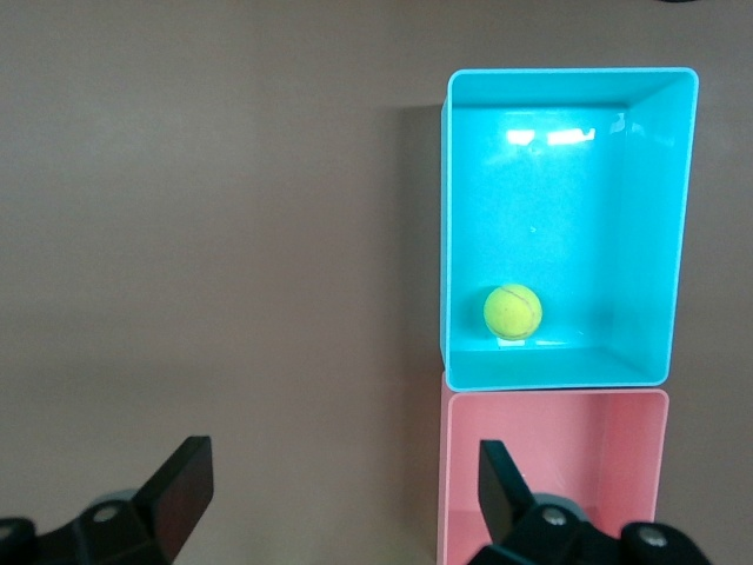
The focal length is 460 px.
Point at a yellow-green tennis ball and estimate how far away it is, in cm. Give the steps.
Pixel: (513, 312)
Edge pixels: (484, 311), (541, 311)
Size in the image = 541 - 484 = 57 px
Physical size ≈ 6.4 cm
Depth = focal length · physical size / size in the image = 460 · 6.4 / 57 = 51.6 cm
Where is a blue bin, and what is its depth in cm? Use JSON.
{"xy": [566, 161], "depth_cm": 54.1}
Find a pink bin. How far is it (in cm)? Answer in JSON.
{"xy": [584, 446], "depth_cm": 60.2}
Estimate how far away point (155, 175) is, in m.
0.529
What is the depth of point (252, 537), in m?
0.614
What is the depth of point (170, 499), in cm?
11.9
